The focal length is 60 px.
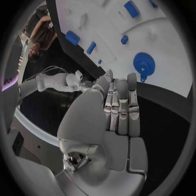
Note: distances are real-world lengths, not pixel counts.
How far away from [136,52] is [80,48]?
305 mm

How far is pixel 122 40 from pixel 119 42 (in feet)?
0.086

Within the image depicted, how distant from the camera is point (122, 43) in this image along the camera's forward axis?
0.314 feet

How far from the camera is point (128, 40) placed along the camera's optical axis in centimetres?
9.1

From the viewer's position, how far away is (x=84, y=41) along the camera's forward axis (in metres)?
0.185

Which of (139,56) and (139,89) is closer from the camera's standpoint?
(139,56)

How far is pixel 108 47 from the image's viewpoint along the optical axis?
0.147 m

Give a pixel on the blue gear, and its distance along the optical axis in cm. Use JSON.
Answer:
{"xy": [143, 63], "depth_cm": 9.3}

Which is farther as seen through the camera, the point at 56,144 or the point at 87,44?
the point at 56,144

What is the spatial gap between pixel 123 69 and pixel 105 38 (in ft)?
0.386

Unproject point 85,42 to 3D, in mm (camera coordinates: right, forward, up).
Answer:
(-54, 188, 192)

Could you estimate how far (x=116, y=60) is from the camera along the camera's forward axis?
185 millimetres

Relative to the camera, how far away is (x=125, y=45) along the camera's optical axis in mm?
108

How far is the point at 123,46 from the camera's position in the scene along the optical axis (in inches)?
4.56

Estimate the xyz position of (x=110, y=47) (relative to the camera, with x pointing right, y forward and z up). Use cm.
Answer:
(3.9, 14.6, 12.9)

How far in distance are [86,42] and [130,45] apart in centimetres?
18.3

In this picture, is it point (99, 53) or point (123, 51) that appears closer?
point (123, 51)

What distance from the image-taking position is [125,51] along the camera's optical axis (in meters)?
0.124
